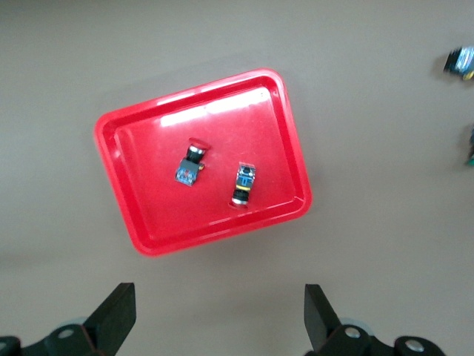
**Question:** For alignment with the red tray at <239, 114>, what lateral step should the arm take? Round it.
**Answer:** That's 1 cm right.

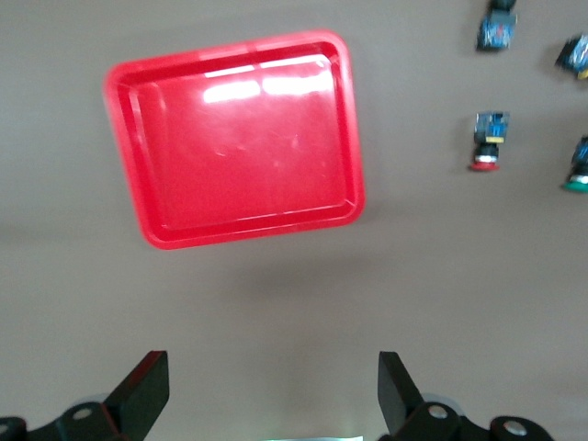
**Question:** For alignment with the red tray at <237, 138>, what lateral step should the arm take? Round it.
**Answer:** That's 8 cm left.

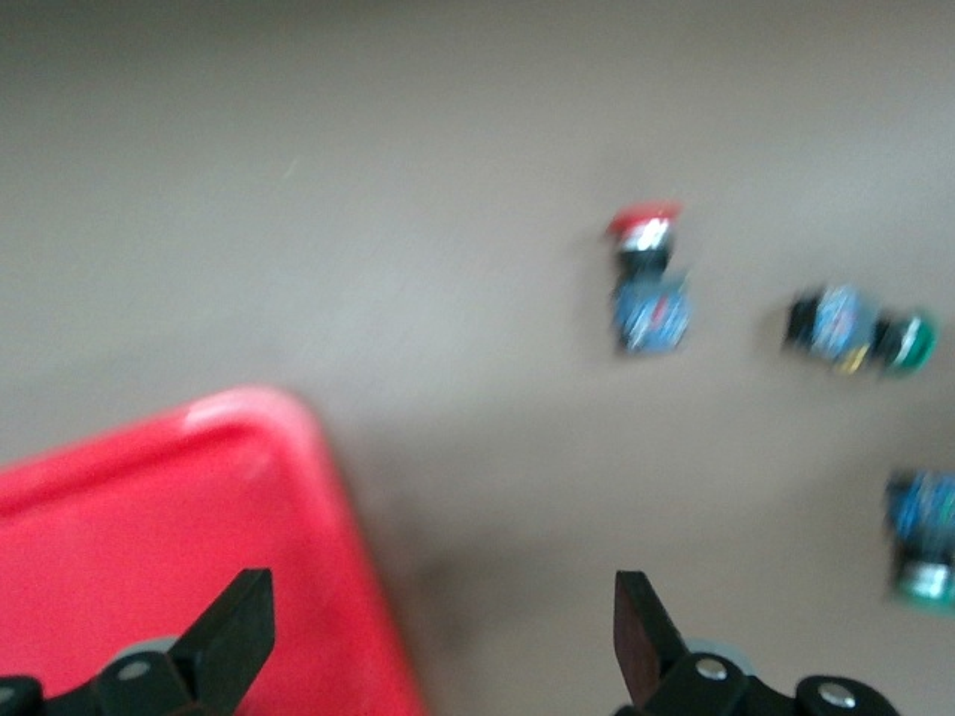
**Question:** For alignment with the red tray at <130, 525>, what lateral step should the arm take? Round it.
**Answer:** That's 17 cm left.

